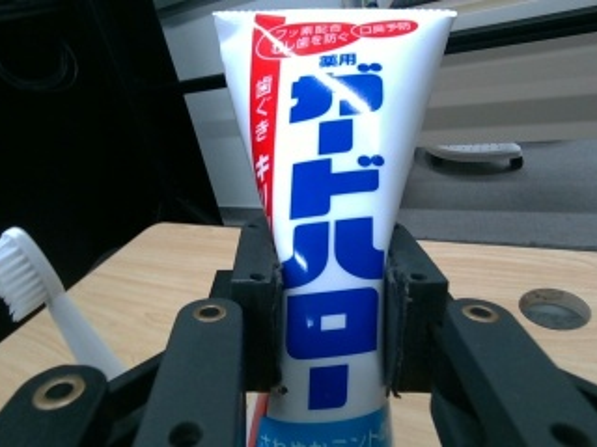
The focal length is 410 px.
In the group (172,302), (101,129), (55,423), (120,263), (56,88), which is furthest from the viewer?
(101,129)

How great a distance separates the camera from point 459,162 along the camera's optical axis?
1827 millimetres

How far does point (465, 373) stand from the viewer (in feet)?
0.206

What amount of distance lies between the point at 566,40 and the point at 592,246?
1.930ft

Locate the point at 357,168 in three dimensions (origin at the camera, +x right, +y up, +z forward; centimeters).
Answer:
(1.2, 1.1, 8.3)

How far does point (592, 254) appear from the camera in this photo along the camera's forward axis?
1.251ft

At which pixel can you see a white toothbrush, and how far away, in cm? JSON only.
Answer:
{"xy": [30, 280], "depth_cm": 11.4}

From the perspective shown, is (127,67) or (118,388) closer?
(118,388)

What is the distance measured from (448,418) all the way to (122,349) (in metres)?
0.409

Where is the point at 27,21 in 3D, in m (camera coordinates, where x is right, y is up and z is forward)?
(-0.821, 0.613, 1.188)

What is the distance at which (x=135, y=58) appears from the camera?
1368 millimetres

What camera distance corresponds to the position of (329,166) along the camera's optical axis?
0.272ft

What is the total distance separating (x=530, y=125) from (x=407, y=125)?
130.3 centimetres

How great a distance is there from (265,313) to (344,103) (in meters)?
0.045

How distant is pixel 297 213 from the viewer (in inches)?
3.27

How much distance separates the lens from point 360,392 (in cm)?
8.2

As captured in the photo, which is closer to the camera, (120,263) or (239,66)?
(239,66)

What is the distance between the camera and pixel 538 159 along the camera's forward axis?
1.701m
